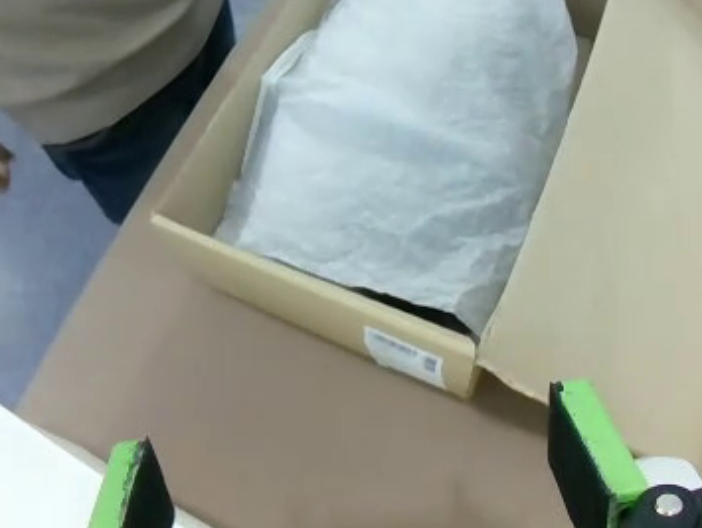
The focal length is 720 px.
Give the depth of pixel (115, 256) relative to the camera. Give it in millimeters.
Maybe 557 mm.
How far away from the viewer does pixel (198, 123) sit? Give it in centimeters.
I'd estimate 59.3 cm.
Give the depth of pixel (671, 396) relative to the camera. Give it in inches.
Pixel (671, 396) sits about 17.4 in away.
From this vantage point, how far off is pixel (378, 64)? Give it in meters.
I'd say 0.452 m.
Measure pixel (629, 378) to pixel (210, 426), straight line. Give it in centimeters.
28.6 cm or so.
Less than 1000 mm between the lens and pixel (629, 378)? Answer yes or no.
Yes.
